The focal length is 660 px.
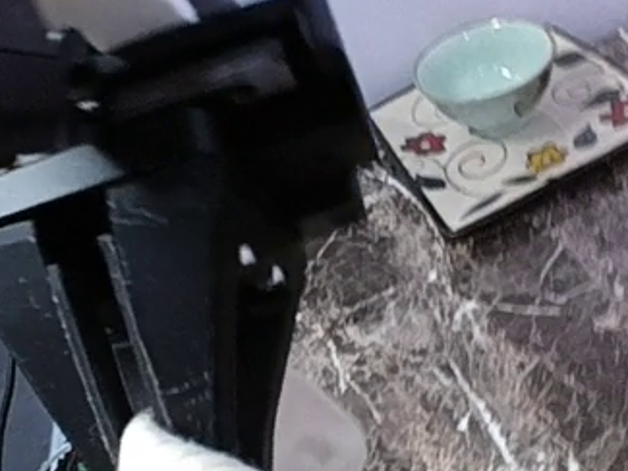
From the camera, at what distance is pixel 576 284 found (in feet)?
1.332

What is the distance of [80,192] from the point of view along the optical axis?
0.356ft

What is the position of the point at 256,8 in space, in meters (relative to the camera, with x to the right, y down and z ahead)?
(-0.010, -0.039, 0.109)

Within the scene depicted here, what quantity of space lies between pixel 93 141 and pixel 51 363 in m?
0.041

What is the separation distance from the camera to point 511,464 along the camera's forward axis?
339mm

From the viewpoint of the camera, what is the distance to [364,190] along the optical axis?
570 millimetres

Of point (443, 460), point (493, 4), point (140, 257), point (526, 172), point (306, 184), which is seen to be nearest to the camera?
point (140, 257)

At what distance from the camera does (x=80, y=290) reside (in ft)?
0.374

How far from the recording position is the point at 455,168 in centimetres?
52.6

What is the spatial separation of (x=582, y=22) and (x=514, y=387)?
42.9cm

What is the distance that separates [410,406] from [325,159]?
11.42 inches

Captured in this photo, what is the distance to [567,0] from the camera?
61.1 centimetres

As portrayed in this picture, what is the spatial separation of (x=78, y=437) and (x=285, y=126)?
7.0 centimetres

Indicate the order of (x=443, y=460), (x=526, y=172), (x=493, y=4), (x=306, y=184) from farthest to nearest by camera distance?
(x=493, y=4)
(x=526, y=172)
(x=443, y=460)
(x=306, y=184)

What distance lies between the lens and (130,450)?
105 millimetres

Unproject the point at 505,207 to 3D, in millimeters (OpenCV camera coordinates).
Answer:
(137, -20, 462)

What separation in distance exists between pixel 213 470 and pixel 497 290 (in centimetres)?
36.6

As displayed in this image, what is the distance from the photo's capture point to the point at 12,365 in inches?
22.77

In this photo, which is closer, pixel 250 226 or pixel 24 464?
pixel 250 226

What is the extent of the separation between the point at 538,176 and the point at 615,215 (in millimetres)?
67

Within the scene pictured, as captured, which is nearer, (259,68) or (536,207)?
(259,68)

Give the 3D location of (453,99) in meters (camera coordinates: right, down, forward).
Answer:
(0.107, -0.103, 0.492)

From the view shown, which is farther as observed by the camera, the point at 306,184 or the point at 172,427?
the point at 306,184
